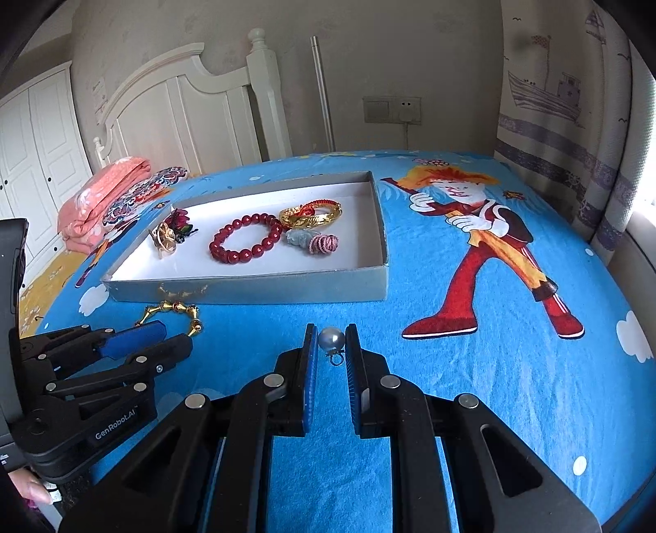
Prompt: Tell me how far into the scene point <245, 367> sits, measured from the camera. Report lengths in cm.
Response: 14.5

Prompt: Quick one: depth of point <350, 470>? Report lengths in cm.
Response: 9.3

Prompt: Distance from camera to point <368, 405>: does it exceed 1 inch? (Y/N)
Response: Y

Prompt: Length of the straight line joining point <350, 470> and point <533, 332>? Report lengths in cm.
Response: 14.5

